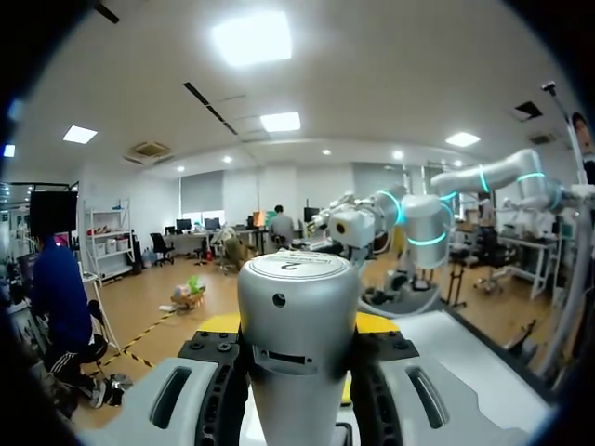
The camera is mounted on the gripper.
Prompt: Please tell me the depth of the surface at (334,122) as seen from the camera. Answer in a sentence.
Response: The surface at (334,122) is at a depth of 2.95 m.

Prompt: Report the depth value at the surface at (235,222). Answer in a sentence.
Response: Along the camera's viewing axis, the surface at (235,222) is 4.88 m out.

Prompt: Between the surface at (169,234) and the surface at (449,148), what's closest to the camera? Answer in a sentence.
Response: Of the two, the surface at (169,234) and the surface at (449,148), the one nearest the camera is the surface at (449,148).

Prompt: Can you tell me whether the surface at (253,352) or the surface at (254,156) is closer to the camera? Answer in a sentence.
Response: Of the surface at (253,352) and the surface at (254,156), the one in front from the camera's view is the surface at (253,352).

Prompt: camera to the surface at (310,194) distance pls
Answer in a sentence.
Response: The depth of the surface at (310,194) is 4.87 m.

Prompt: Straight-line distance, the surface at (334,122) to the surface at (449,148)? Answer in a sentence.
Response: The distance of the surface at (334,122) from the surface at (449,148) is about 2.95 m.

